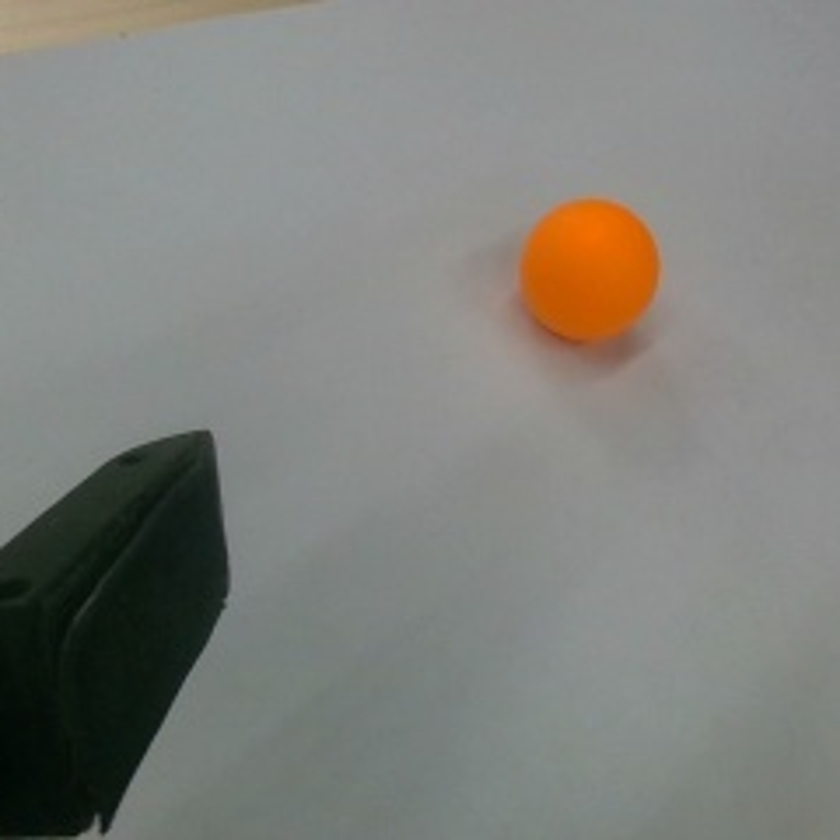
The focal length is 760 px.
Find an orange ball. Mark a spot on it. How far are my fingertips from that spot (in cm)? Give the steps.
Where the fingertips would meet: pixel (530, 470), depth ≈ 11.4 cm
Orange ball: pixel (593, 264), depth ≈ 20.5 cm
Ahead = object depth - fingertip depth = 20.5 - 11.4 = 9.1 cm
Right of the fingertips ≈ 2.5 cm
Down from the fingertips ≈ -5.0 cm
Distance = √(ahead² + right² + down²) = √(9.1² + 2.5² + (-5.0)²) = 10.7 cm
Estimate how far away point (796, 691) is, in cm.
17.7
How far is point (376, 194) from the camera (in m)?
0.252
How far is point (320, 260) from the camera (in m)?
0.230
